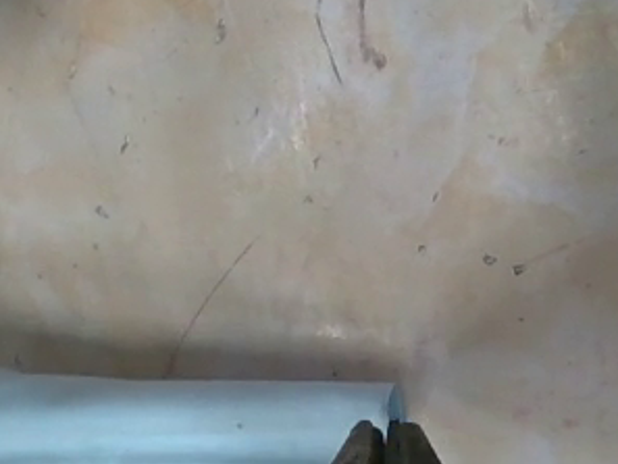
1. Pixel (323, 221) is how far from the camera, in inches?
6.2 in from the camera.
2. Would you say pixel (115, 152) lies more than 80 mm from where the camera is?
Yes.
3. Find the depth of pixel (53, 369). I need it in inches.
Roughly 8.1 in from the viewpoint.
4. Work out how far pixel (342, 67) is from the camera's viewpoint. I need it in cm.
14.6 cm, roughly.
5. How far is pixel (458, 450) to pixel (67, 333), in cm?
I get 9.8 cm.
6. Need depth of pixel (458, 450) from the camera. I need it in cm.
Close to 15.8 cm.
